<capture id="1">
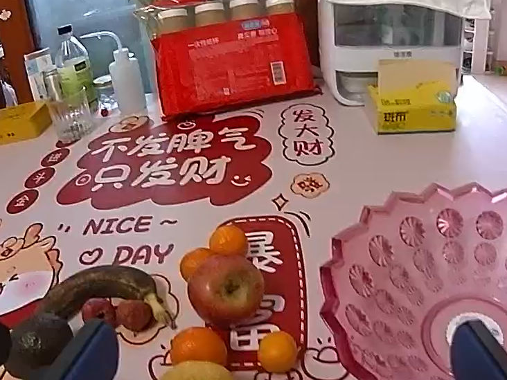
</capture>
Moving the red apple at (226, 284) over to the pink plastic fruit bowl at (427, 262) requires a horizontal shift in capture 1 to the right.
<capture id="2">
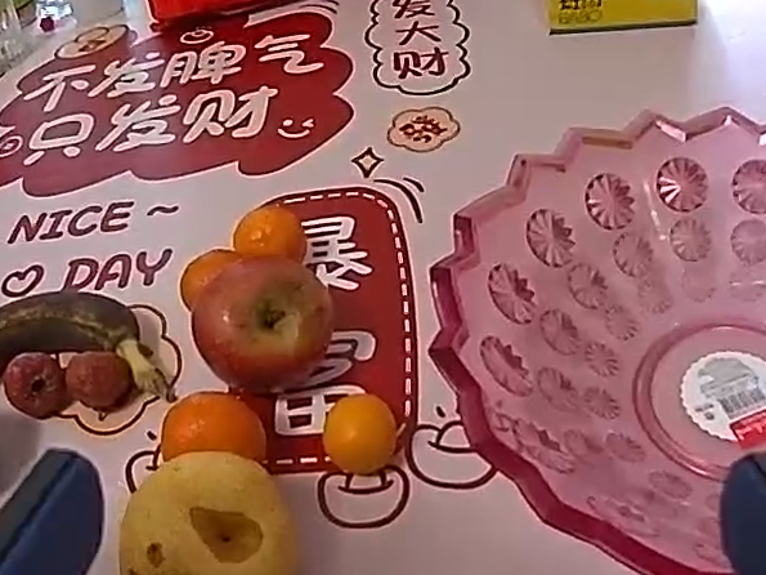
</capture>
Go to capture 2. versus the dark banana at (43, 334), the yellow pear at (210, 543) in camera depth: closer
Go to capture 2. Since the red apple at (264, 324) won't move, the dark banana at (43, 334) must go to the right in the image to meet it.
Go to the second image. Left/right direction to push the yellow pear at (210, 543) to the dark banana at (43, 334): left.
